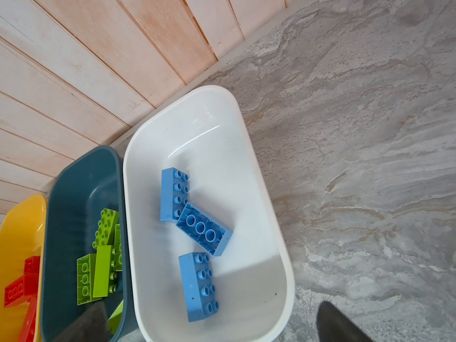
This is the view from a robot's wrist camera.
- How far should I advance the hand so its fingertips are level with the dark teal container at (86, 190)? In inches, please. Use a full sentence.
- The gripper's remaining advance to be level with the dark teal container at (86, 190) is 11.2 in.
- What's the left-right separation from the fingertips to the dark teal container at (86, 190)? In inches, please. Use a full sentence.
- Compared with the fingertips, the dark teal container at (86, 190) sits off to the side by 8.9 in to the left.
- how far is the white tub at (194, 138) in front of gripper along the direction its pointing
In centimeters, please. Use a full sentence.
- The white tub at (194, 138) lies ahead of the gripper tips, along the gripper axis, by 25.0 cm.
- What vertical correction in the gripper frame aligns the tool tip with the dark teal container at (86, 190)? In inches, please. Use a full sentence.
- The up/down offset of the dark teal container at (86, 190) from the tool axis, in the end effector's frame, is 3.4 in down.
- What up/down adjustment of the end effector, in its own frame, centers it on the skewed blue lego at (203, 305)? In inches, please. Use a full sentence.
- The up/down move of the end effector in its own frame that lines it up with the skewed blue lego at (203, 305) is 4.6 in down.
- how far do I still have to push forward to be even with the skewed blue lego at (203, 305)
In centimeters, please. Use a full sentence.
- The gripper's remaining advance to be level with the skewed blue lego at (203, 305) is 9.4 cm.
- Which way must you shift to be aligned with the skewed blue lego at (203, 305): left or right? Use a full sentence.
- Horizontally, the skewed blue lego at (203, 305) is offset from the gripper to the left.
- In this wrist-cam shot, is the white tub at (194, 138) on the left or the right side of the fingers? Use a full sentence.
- To center on the white tub at (194, 138), the arm must translate left.
